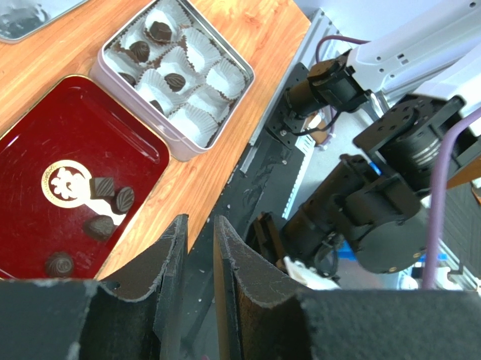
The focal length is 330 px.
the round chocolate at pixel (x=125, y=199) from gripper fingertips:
263 millimetres.
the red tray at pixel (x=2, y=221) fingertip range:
276 millimetres.
